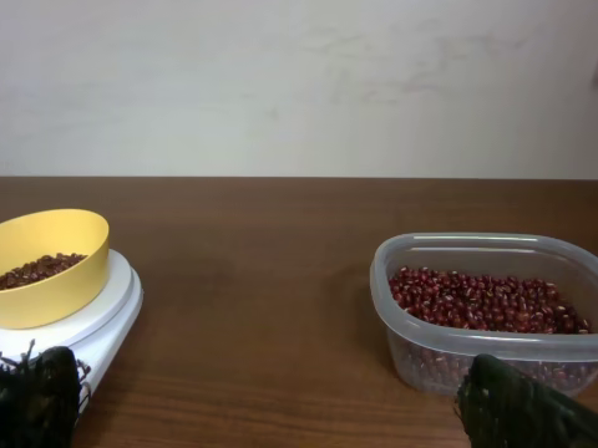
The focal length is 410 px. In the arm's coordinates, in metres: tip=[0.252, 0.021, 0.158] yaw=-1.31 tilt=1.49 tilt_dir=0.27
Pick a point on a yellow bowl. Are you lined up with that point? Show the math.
Yellow bowl: at (47, 232)
Going straight down, the gripper lands: below the image
Gap right in the image ≈ -0.218 m
Gap up in the image ≈ 0.251 m
Image right, in the arm's axes = (cos(yaw), sin(yaw)) = (cos(-1.31), sin(-1.31)) = (0.258, -0.966)
Image up, in the arm's axes = (-sin(yaw), cos(yaw)) = (0.966, 0.258)
Move = gap right × image right + gap up × image up = -0.218 × (0.258, -0.966) + 0.251 × (0.966, 0.258) = (0.186, 0.275) m
New position = tip + move = (0.252, 0.021) + (0.186, 0.275) = (0.438, 0.296) m
Length of the move = √(0.186² + 0.275²) = 0.332 m
Lined up (within 0.02 m)? 0.332 ≥ 0.02, so no
